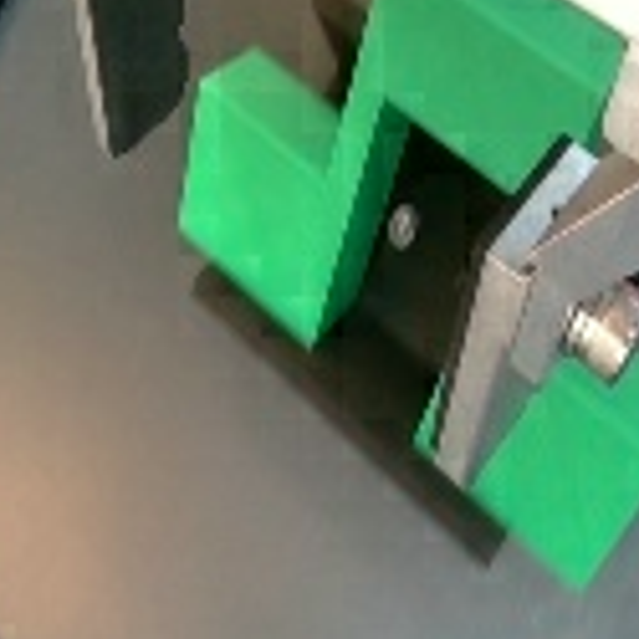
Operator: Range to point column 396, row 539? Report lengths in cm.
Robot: 28.5 centimeters
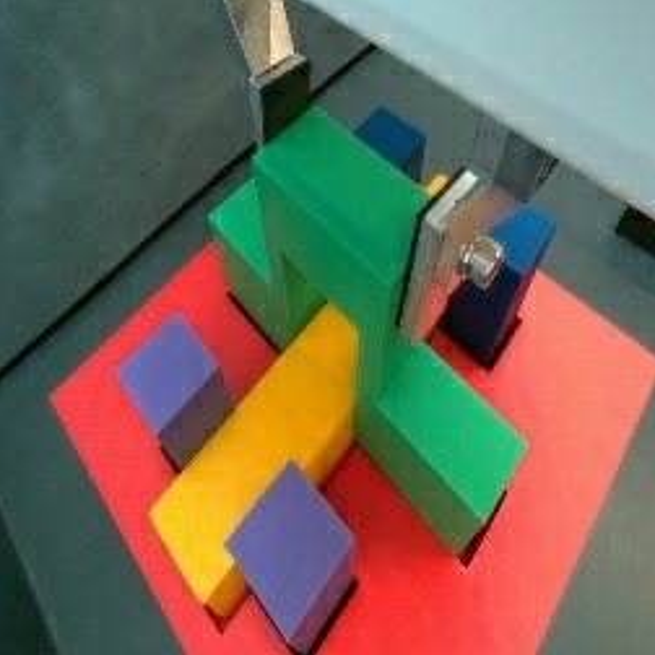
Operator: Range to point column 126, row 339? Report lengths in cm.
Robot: 22.9 centimeters
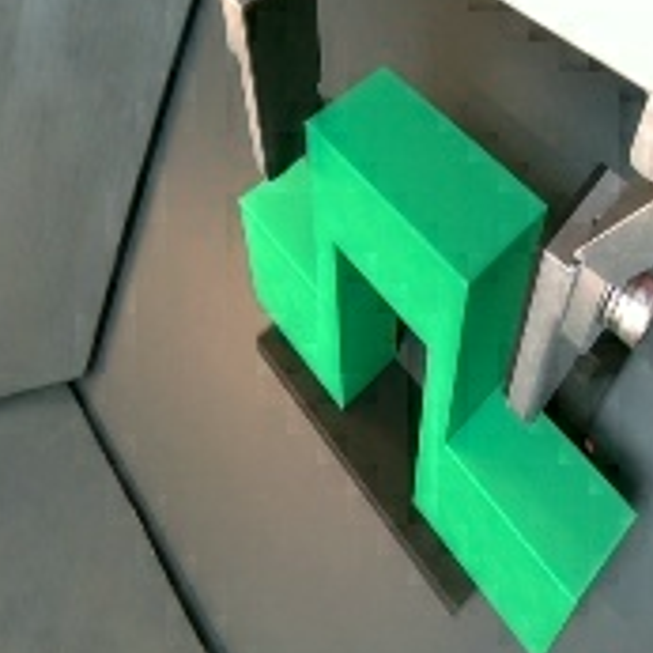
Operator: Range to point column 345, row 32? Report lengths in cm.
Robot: 27.7 centimeters
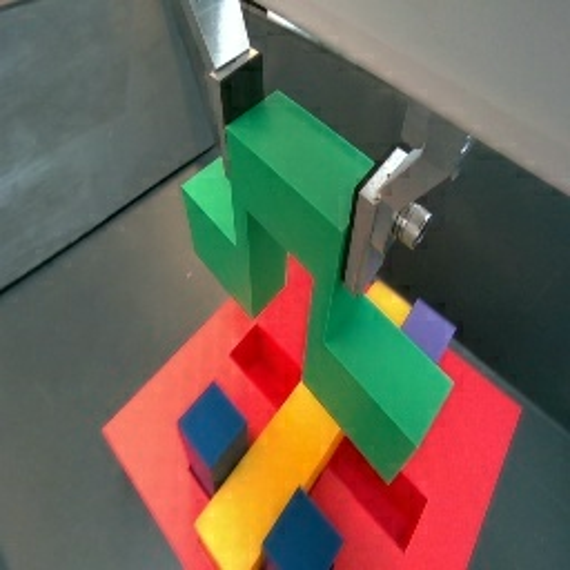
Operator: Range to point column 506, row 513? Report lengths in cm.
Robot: 28.5 centimeters
